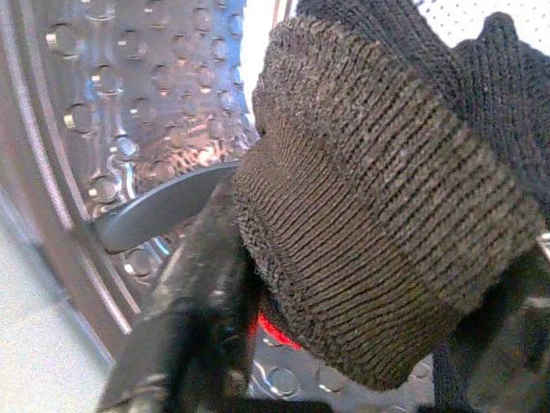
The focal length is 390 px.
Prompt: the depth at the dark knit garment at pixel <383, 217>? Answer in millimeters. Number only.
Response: 56

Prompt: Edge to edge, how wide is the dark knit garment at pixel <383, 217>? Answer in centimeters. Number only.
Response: 4.8

